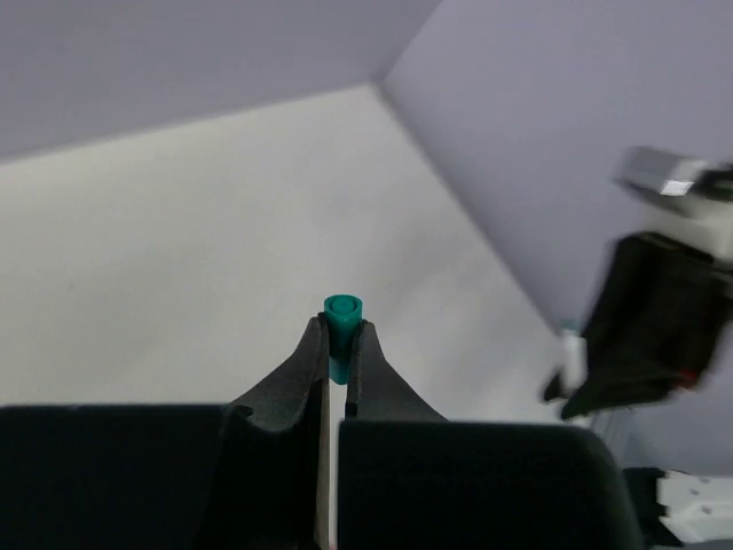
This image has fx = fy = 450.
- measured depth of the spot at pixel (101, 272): 17 in
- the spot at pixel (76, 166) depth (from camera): 18 in
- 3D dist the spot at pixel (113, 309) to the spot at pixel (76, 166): 6 in
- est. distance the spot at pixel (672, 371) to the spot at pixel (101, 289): 18 in
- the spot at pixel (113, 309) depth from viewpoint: 16 in
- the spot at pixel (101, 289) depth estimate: 17 in
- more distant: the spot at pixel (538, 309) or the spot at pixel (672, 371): the spot at pixel (538, 309)
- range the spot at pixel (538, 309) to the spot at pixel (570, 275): 4 in
